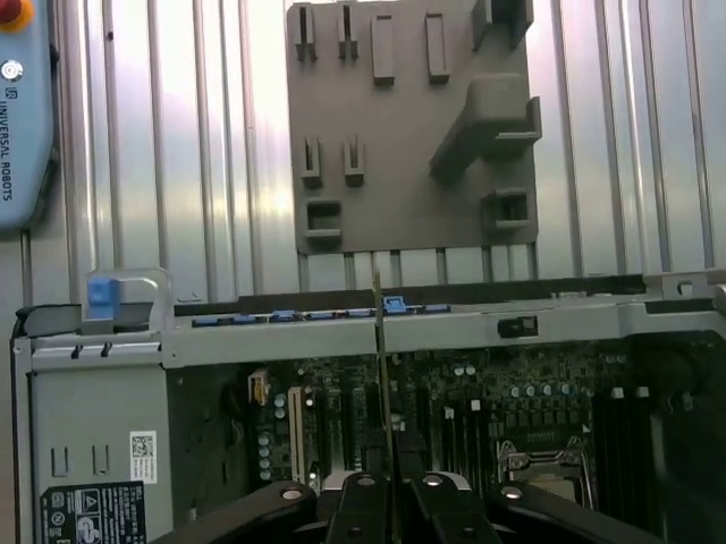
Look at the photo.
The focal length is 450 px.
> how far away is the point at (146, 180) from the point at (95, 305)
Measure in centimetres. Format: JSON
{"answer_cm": 19.9}
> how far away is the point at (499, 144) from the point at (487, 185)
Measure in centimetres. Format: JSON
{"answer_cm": 3.9}
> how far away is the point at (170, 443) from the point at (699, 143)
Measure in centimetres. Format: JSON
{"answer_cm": 47.6}
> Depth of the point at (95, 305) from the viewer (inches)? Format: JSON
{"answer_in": 8.8}
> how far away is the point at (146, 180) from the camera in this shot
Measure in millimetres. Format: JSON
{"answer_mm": 387}
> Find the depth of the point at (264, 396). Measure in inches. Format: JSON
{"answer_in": 13.5}
